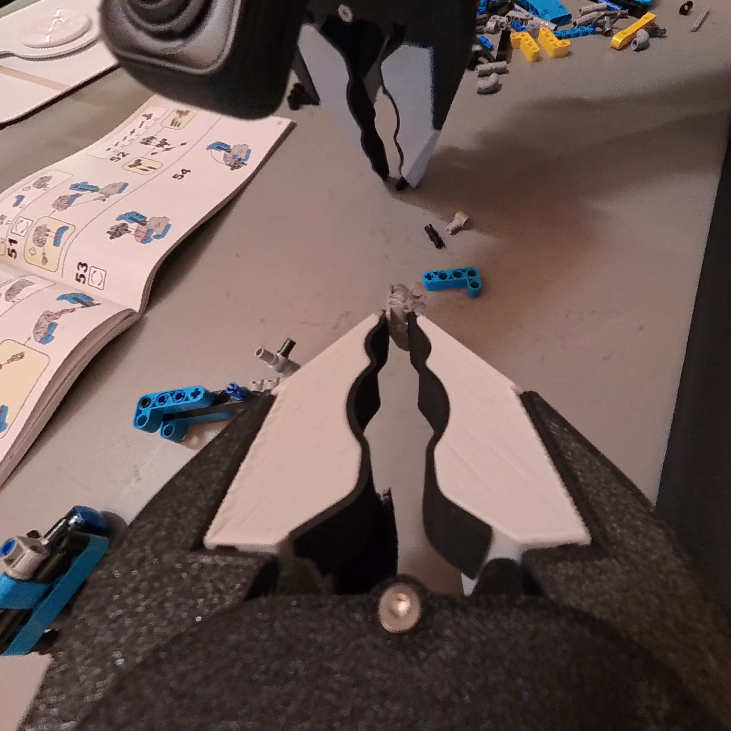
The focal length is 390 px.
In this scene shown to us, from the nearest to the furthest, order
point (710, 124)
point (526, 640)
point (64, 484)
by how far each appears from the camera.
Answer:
point (526, 640) < point (64, 484) < point (710, 124)

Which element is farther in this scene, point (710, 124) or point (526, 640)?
point (710, 124)

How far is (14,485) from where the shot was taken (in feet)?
0.66

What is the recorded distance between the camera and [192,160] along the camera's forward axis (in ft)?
0.94

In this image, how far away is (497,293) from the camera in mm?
212

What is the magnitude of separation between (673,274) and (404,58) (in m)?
0.18

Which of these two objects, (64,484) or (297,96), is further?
(297,96)

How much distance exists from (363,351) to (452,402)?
0.03 metres

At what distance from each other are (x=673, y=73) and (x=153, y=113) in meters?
0.41

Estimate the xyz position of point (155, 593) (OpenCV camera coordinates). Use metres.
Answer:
(-0.029, 0.033, 0.061)

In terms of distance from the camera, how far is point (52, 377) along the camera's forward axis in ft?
0.67

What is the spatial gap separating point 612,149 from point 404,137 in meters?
0.16

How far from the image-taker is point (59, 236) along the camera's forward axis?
0.818ft

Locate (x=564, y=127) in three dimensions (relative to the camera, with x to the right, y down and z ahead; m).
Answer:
(0.146, -0.172, 0.263)

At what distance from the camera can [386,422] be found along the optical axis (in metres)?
0.19

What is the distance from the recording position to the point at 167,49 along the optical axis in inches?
3.67

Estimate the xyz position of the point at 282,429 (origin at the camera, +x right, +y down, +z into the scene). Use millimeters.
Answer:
(-17, 14, 87)

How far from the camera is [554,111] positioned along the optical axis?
0.891 ft

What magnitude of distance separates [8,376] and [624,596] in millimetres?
260

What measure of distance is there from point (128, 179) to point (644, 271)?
1.081 feet

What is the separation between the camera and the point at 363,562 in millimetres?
164

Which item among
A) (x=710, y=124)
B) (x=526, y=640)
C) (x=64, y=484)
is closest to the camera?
(x=526, y=640)

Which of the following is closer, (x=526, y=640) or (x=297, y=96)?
(x=526, y=640)
